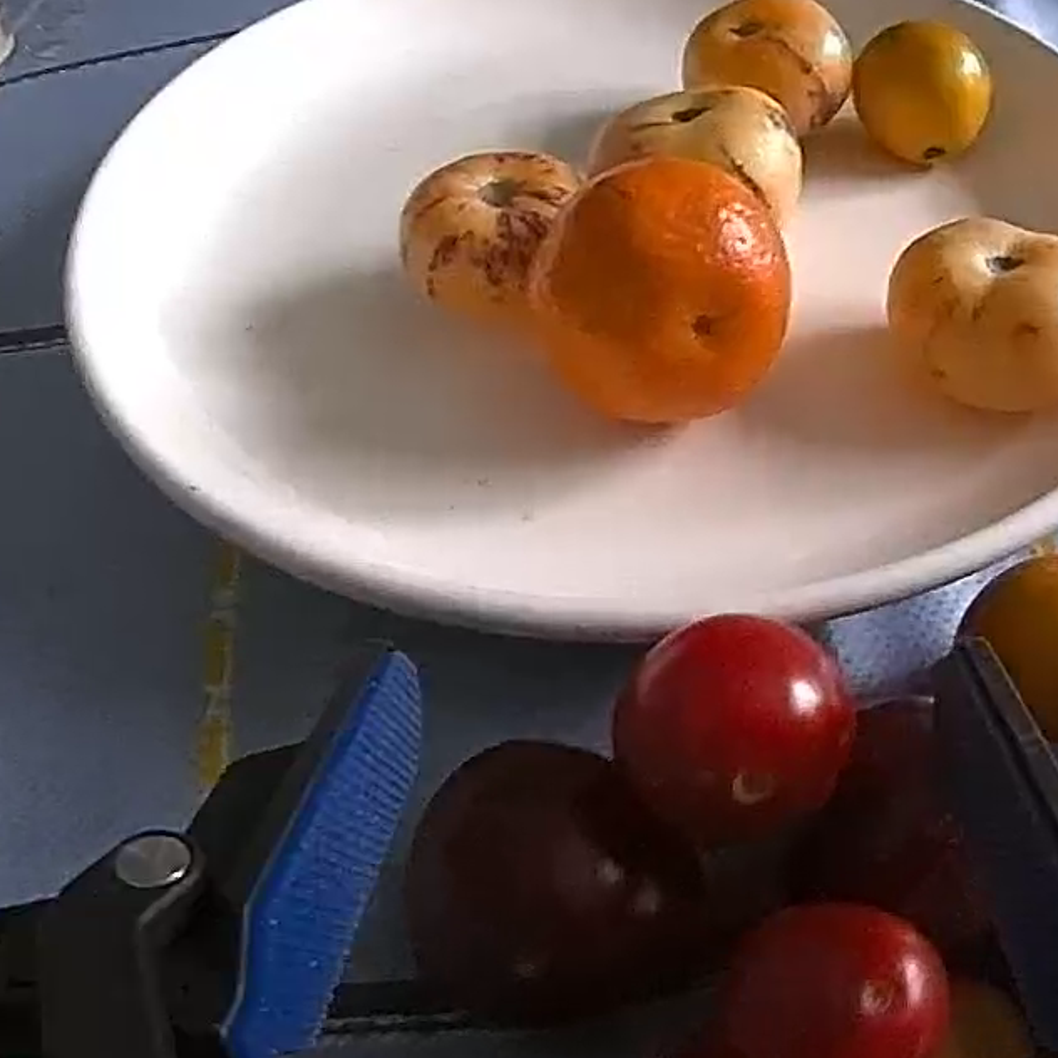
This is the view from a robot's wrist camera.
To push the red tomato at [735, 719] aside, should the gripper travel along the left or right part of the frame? right
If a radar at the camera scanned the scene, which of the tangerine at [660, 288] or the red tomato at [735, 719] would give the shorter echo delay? the red tomato
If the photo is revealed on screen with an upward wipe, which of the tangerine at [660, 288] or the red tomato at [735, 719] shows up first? the red tomato
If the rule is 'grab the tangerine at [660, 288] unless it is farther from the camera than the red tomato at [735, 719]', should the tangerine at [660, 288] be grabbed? no
